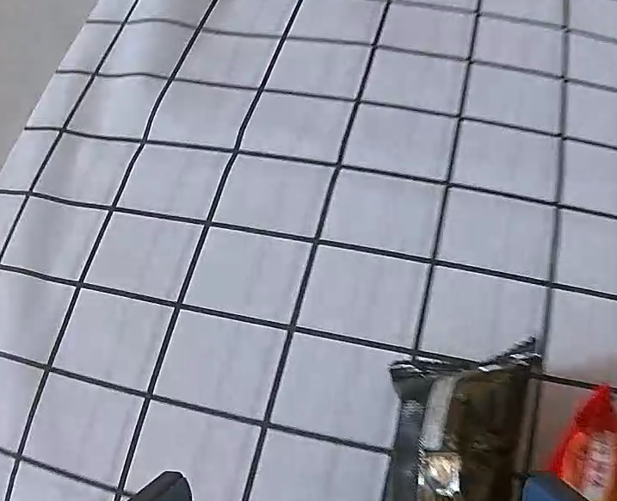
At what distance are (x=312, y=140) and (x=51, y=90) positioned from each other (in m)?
0.151

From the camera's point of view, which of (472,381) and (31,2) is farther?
(31,2)

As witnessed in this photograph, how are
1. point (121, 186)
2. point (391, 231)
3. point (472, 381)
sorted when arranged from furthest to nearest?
1. point (121, 186)
2. point (391, 231)
3. point (472, 381)

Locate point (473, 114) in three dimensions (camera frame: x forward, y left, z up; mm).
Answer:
(283, -74, 63)

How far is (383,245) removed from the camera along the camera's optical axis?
0.256m

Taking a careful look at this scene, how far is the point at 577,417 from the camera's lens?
0.602 feet

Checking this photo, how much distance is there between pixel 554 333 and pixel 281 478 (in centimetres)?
11.4

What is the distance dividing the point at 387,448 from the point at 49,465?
0.428 feet

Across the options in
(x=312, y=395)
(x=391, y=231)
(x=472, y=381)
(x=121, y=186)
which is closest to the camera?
(x=472, y=381)

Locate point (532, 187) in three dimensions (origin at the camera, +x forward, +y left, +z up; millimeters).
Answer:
(262, -94, 28)

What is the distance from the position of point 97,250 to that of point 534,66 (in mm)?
221

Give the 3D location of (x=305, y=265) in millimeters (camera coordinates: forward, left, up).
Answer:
(255, 1, -6)

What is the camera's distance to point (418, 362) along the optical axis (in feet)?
0.757

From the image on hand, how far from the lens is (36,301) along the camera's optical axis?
263 mm

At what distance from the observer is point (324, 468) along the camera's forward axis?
216 millimetres

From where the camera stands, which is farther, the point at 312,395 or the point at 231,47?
the point at 231,47

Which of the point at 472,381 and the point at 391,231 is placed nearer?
the point at 472,381

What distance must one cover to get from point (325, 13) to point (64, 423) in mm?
236

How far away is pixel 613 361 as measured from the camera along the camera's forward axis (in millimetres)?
221

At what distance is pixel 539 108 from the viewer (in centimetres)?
28.2

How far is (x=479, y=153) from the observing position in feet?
0.894

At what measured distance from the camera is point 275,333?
24.3 cm

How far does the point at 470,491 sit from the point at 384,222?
4.69 inches
